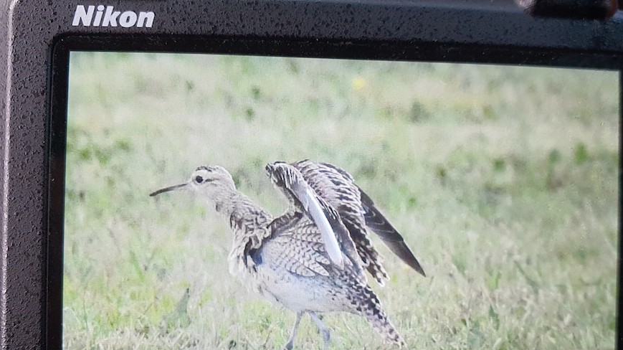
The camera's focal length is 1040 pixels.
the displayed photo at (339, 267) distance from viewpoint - 0.125 meters.
